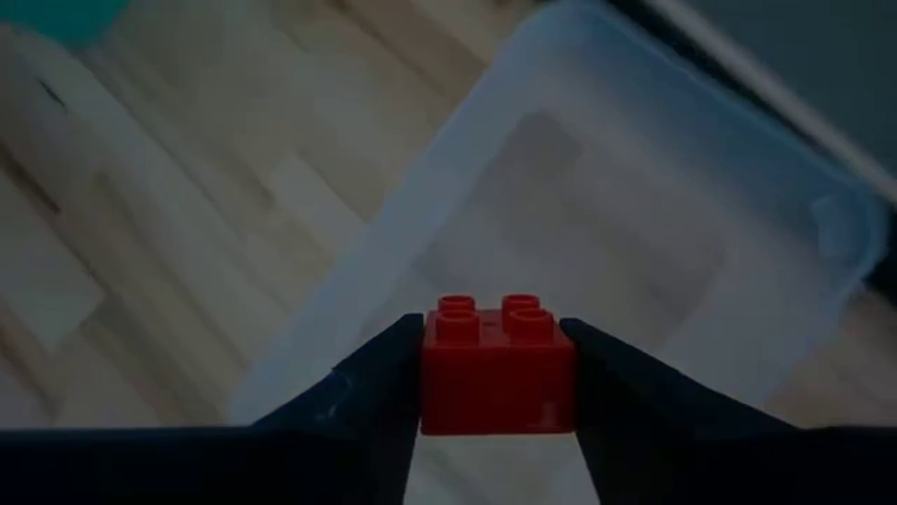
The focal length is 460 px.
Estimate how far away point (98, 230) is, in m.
0.23
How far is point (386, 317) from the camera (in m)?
0.21
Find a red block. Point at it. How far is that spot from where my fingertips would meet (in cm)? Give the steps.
Where the fingertips would meet: at (497, 332), depth ≈ 10.9 cm
Red block: at (496, 357), depth ≈ 8.7 cm
Forward = object depth - fingertip depth = 8.7 - 10.9 = -2.2 cm
Right of the fingertips ≈ -0.2 cm
Down from the fingertips ≈ 0.1 cm
Straight-line distance = sqrt(forward^2 + right^2 + down^2) = sqrt((-2.2)^2 + (-0.2)^2 + 0.1^2) = 2.2 cm
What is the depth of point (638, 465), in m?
0.07
